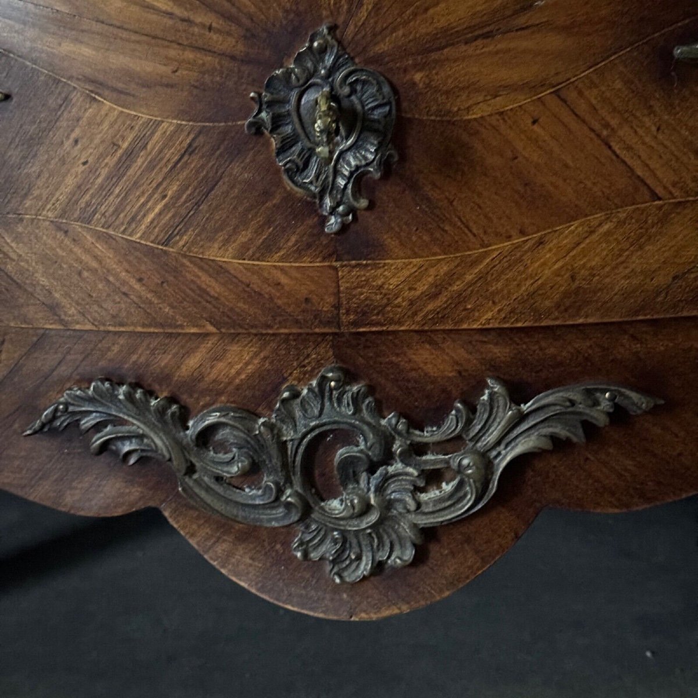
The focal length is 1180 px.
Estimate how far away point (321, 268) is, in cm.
44.8
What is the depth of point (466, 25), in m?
0.415
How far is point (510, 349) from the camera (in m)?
0.451
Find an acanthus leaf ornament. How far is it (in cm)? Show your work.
Position in the image: (362, 464)
Opposite edges: (30, 430), (660, 401)
Apparent size = √((660 − 30)² + (430 − 401)²) = 631 px
Real size ≈ 25.5 cm
Depth = focal length × real size ÷ apparent size = 1180 × 25.5 ÷ 631 = 47.7 cm
